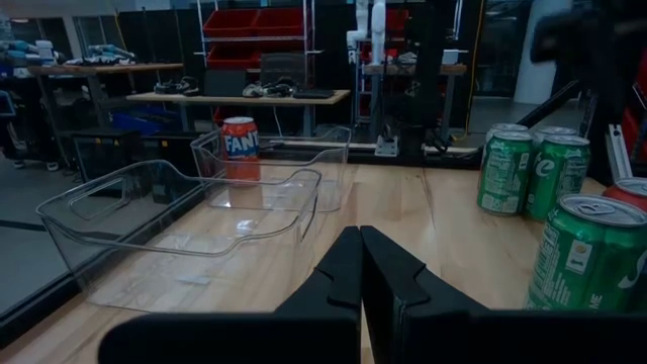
- alignment move for the green can at (591, 254) in centimetres? Leave out the unit. Count right and down as positive.
= 18.7, 7.4
- In gripper-forward terms, how far away is the green can at (591, 254) from the tips in centimetres? Leave out the unit.
= 11.2
